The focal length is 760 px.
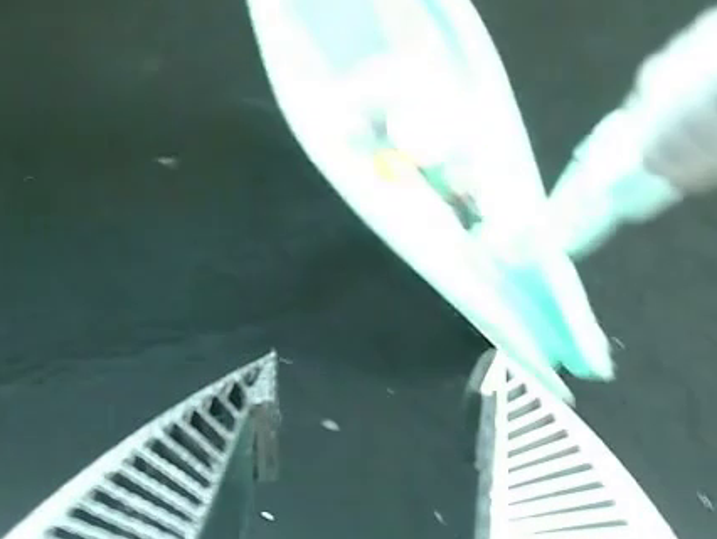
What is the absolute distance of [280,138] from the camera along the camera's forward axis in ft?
1.277

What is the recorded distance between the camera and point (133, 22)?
1.358ft

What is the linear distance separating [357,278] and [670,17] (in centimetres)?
22.7

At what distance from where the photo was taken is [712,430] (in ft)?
1.111

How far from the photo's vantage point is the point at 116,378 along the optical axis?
345mm

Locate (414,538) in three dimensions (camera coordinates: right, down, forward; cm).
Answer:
(2.4, 11.3, 32.3)

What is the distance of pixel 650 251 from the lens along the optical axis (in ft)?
1.208

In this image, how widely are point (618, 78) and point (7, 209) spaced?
319 millimetres

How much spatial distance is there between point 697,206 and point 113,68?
1.009ft

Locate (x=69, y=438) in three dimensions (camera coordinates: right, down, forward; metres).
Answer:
(-0.127, 0.074, 0.334)

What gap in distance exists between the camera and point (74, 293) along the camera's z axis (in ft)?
1.175

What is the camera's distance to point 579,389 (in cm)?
34.4

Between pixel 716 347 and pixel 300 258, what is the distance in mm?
197

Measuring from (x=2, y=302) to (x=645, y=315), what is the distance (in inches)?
11.85

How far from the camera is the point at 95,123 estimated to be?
391 millimetres

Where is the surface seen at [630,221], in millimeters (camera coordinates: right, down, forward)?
(133, -23, 374)

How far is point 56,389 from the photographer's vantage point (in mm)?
342

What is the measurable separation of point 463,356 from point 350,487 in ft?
0.255
